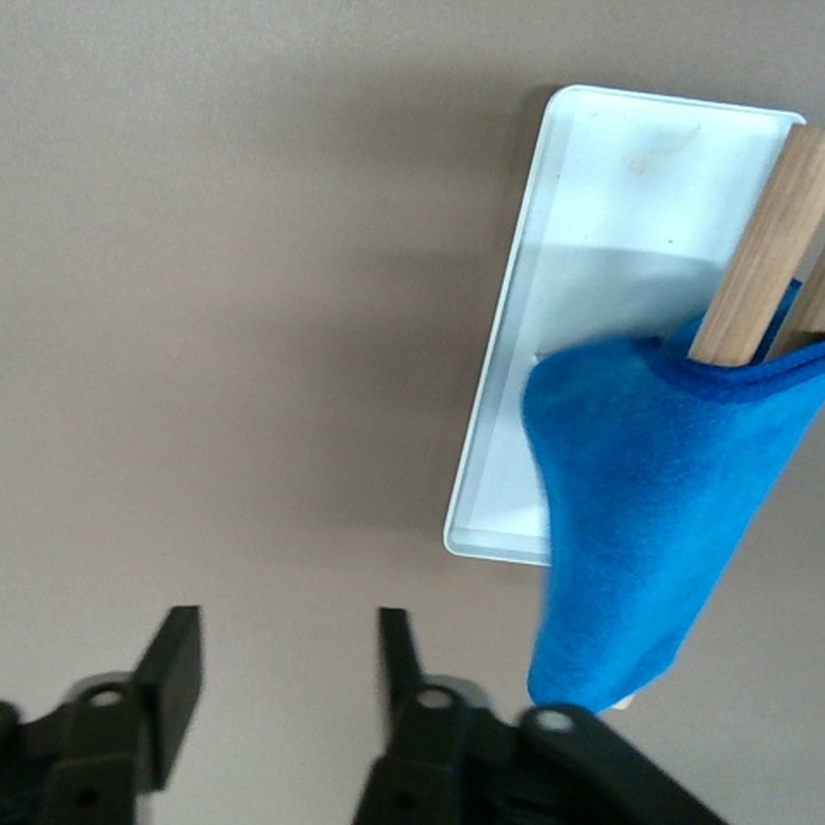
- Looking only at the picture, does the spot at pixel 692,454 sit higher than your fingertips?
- Yes.
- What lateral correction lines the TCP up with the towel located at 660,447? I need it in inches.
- The side offset from the fingertips to the towel located at 660,447 works out to 4.5 in right.
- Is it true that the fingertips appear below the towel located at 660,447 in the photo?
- Yes.
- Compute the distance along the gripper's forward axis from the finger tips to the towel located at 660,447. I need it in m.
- The gripper's remaining advance to be level with the towel located at 660,447 is 0.046 m.
